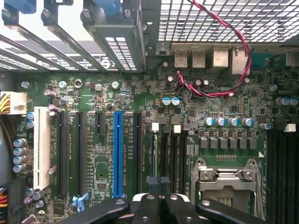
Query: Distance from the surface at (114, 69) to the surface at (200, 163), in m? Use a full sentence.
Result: The segment joining the surface at (200, 163) and the surface at (114, 69) has a length of 0.137 metres.
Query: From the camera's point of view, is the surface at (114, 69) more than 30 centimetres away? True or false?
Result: false
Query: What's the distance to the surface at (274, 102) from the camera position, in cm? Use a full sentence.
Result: From the lens, the surface at (274, 102) is about 19.9 centimetres away.
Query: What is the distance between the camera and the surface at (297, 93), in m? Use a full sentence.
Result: The surface at (297, 93) lies at roughly 0.199 metres from the camera.
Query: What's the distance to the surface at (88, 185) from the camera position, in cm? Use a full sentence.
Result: From the viewpoint of this photo, the surface at (88, 185) is 20.2 centimetres away.
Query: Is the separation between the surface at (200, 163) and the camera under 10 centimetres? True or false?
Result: false
